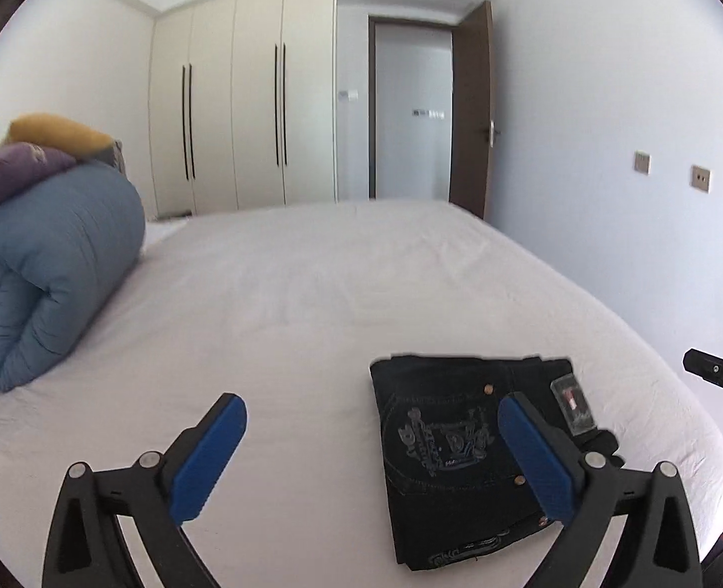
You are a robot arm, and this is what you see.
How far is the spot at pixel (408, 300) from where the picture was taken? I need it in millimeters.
593 millimeters or so.
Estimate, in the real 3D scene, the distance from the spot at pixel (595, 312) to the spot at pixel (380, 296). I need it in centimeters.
approx 47.4 centimeters
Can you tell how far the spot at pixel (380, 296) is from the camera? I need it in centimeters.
I'd say 60.8 centimeters.
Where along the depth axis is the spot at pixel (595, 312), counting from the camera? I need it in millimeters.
It's 521 millimeters away.
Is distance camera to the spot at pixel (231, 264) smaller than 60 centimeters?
no
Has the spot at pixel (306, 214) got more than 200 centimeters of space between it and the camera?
no
